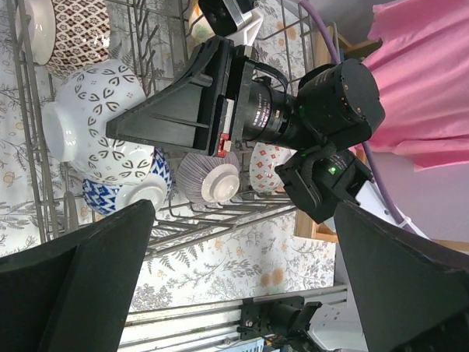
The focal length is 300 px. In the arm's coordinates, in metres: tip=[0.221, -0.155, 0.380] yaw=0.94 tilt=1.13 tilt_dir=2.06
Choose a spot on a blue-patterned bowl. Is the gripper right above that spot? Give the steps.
Blue-patterned bowl: at (106, 199)
Spot straight below the gripper: (65, 196)
Offset right in the picture ≈ 0.021 m
Offset up in the picture ≈ -0.003 m
Picture right, in the arm's axes = (cos(yaw), sin(yaw)) = (cos(0.94), sin(0.94)) = (0.590, 0.808)
Picture up, in the arm's axes = (-sin(yaw), cos(yaw)) = (-0.808, 0.590)
Move = offset right * picture right + offset up * picture up = 0.021 * (0.590, 0.808) + (-0.003) * (-0.808, 0.590) = (0.015, 0.015) m
New position = tip + move = (0.221, -0.155) + (0.015, 0.015) = (0.236, -0.140) m
Length of the move = sqrt(0.015^2 + 0.015^2) = 0.021 m
Lined up (within 0.02 m)? 0.021 >= 0.02, so no
